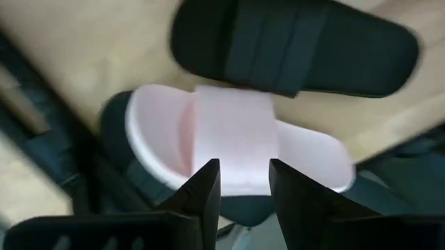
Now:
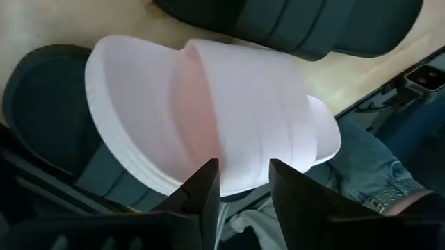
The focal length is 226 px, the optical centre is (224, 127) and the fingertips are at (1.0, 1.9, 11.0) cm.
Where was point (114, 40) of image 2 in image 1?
[148, 87]
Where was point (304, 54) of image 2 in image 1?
[283, 93]
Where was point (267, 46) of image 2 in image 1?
[253, 88]
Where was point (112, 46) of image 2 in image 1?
[146, 92]
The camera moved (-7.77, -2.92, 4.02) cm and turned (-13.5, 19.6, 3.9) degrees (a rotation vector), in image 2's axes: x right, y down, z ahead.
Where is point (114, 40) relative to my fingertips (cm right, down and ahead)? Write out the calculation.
Same point in image 1: (148, 87)
Lens distortion: small
Corrected for the turn = (148, 87) rotated by (13.5, -19.6, -3.9) degrees = (28, 22)
Parallax in x = 28 − 114 = -86 px
Pixels from centre = 28 − 224 = -196 px
Depth = (focal length × move right − pixels from centre × move ahead) ÷ parallax = (226 × (-7.77) − (-196) × 4.02) ÷ (-86) = (-1756.02 − (-787.92)) ÷ (-86) = -968.1 ÷ (-86) = 11.3 cm
Right of the camera = (x − centre x) × depth ÷ focal length = (114 − 224) × 11.3 ÷ 226 = -5.5 cm
Down from the camera = (y − centre y) × depth ÷ focal length = (40 − 127) × 11.3 ÷ 226 = -4.4 cm
From the fingertips = (right, down, depth) − fingertips = (-5.5, -4.4, 11.3) − (1.0, 1.9, 11.0) = (-6.5, -6.3, 0.3) cm
If I closed now, would that point be between the fingertips? no
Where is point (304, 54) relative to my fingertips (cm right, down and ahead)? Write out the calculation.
Same point in image 1: (283, 93)
Lens distortion: small
Corrected for the turn = (283, 93) rotated by (13.5, -19.6, -3.9) degrees = (201, 35)
Parallax in x = 201 − 304 = -103 px
Pixels from centre = 201 − 224 = -23 px
Depth = (focal length × move right − pixels from centre × move ahead) ÷ parallax = (226 × (-7.77) − (-23) × 4.02) ÷ (-103) = (-1756.02 − (-92.46)) ÷ (-103) = -1663.56 ÷ (-103) = 16.2 cm
Right of the camera = (x − centre x) × depth ÷ focal length = (304 − 224) × 16.2 ÷ 226 = 5.7 cm
Down from the camera = (y − centre y) × depth ÷ focal length = (54 − 127) × 16.2 ÷ 226 = -5.2 cm
From the fingertips = (right, down, depth) − fingertips = (5.7, -5.2, 16.2) − (1.0, 1.9, 11.0) = (4.7, -7.1, 5.2) cm
If I closed now, would that point be between the fingertips? no
